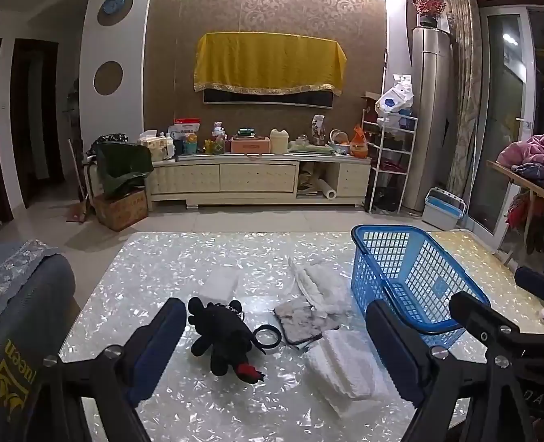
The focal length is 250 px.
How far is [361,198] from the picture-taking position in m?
1.972

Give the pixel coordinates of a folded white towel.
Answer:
[345,369]

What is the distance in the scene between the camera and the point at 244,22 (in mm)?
1531

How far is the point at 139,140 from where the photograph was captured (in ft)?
5.040

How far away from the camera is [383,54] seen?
5.598ft

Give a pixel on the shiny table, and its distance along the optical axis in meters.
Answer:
(198, 417), 0.243 meters

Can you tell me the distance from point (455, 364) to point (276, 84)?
2032 millimetres

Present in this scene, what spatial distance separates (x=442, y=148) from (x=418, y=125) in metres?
0.368

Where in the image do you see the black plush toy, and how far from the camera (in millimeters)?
[224,336], 315 millimeters

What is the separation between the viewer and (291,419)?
250mm

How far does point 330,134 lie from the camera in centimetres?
189.9

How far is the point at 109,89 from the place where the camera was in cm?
160.6

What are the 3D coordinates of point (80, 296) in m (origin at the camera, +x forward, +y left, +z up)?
(0.935, 0.974, -0.371)

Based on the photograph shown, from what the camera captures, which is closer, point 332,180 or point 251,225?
point 251,225

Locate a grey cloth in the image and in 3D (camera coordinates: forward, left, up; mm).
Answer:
(300,319), at (402, -50, -170)

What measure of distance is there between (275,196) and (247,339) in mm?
1598

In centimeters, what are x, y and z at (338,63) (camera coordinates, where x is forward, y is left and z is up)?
(169.7, -54.3, 130.7)

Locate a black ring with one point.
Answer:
(268, 336)

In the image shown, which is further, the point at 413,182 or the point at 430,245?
the point at 413,182

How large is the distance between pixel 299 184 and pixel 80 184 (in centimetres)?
191.6

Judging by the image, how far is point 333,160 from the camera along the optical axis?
5.885ft

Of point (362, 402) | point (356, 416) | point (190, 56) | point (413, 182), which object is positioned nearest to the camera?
point (356, 416)
